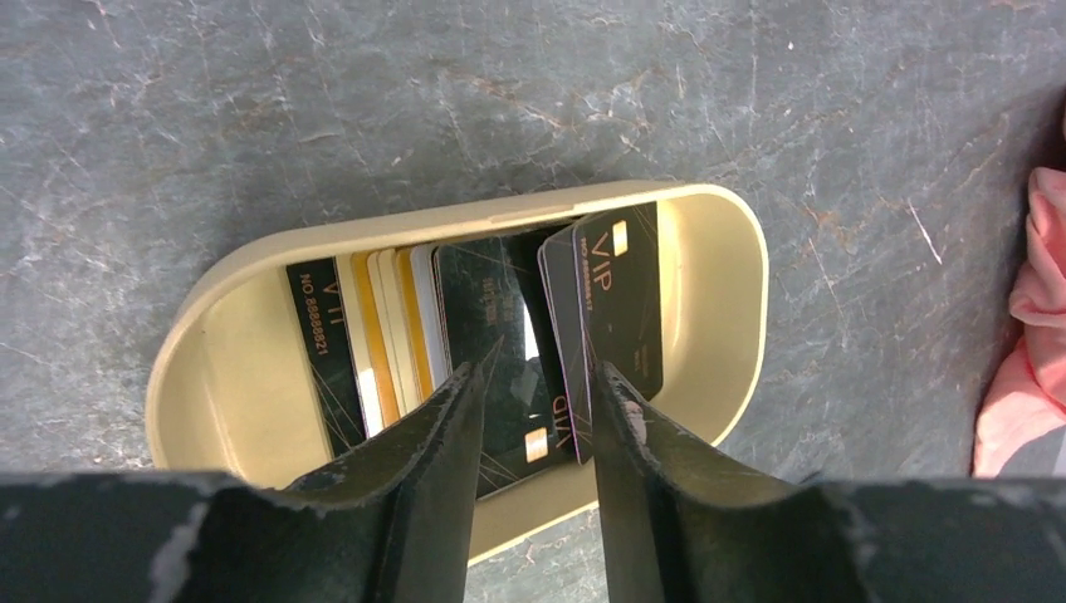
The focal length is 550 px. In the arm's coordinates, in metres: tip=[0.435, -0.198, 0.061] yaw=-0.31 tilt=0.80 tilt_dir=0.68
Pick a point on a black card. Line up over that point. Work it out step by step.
Black card: pixel (483, 304)
Where the gripper would land: (496, 347)
Error right in the image ~ -0.004 m
Error up in the image ~ 0.015 m
Image right, in the arm's axes = (cos(yaw), sin(yaw)) = (cos(-0.31), sin(-0.31)) = (0.952, -0.305)
Image up, in the arm's axes = (-sin(yaw), cos(yaw)) = (0.305, 0.952)
Move = error right * image right + error up * image up = -0.004 * (0.952, -0.305) + 0.015 * (0.305, 0.952) = (0.001, 0.015) m
New position = tip + move = (0.435, -0.198) + (0.001, 0.015) = (0.436, -0.183) m
Length of the move = sqrt(0.001**2 + 0.015**2) = 0.015 m
Lined up before moving (within 0.02 m)? 0.015 < 0.02, so yes
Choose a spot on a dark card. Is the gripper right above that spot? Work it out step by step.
Dark card: pixel (312, 275)
Where the gripper would land: (496, 347)
Error right in the image ~ -0.049 m
Error up in the image ~ 0.026 m
Image right, in the arm's axes = (cos(yaw), sin(yaw)) = (cos(-0.31), sin(-0.31)) = (0.952, -0.305)
Image up, in the arm's axes = (-sin(yaw), cos(yaw)) = (0.305, 0.952)
Move = error right * image right + error up * image up = -0.049 * (0.952, -0.305) + 0.026 * (0.305, 0.952) = (-0.039, 0.040) m
New position = tip + move = (0.435, -0.198) + (-0.039, 0.040) = (0.396, -0.158) m
Length of the move = sqrt((-0.039)**2 + 0.040**2) = 0.056 m
Lined up (within 0.02 m)? 0.056 >= 0.02, so no
